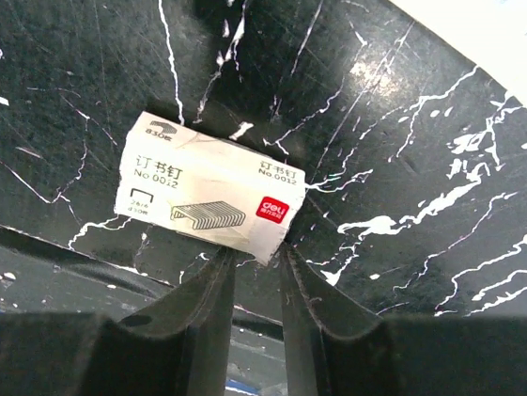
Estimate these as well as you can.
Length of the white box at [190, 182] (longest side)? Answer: Around 5 centimetres
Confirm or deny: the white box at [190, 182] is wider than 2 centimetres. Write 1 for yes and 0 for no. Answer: 1
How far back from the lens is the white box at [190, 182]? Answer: Around 11 centimetres
